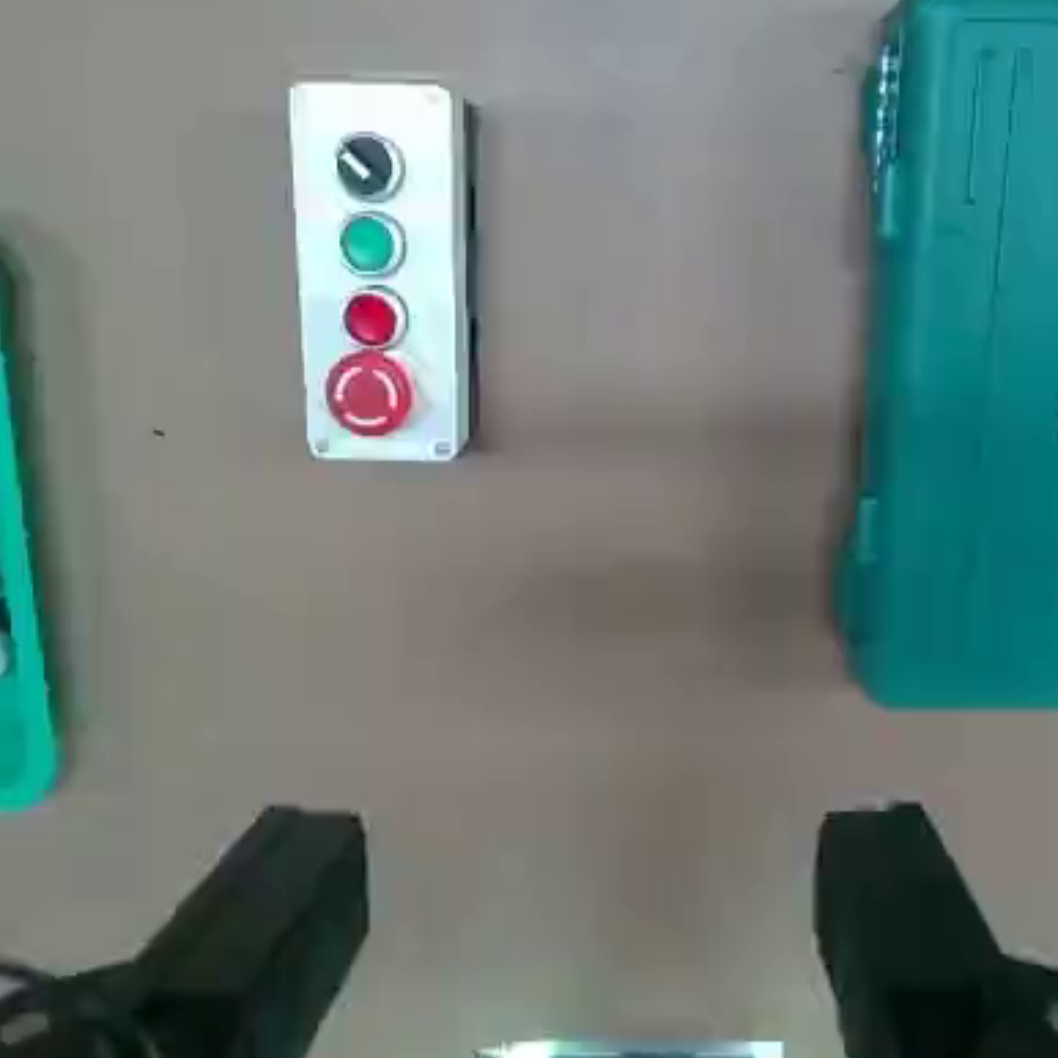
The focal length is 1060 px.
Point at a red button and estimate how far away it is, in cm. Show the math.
Position in the image: (368, 396)
Endpoints: (370, 349), (370, 437)
Size in pixels = 437 − 349 = 88 px
Actual size ≈ 4.0 cm
Depth = focal length × actual size / size in pixels = 1060 × 4.0 / 88 = 48.2 cm
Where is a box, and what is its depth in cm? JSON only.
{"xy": [379, 272], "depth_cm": 47.6}
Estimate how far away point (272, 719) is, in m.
0.617
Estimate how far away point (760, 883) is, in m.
0.649
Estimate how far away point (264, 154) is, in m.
0.530
